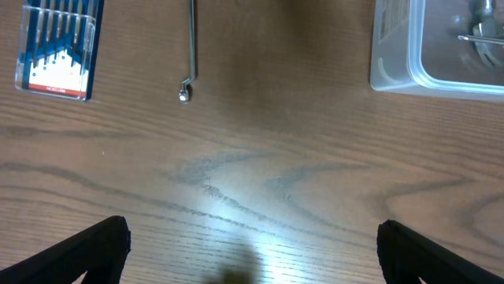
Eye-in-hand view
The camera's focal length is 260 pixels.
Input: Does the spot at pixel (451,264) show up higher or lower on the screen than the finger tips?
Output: lower
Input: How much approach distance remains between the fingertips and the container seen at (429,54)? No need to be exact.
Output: 21 centimeters
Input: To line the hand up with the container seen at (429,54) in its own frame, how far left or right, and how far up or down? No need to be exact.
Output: right 19 centimeters / up 4 centimeters
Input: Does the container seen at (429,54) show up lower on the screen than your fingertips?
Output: no
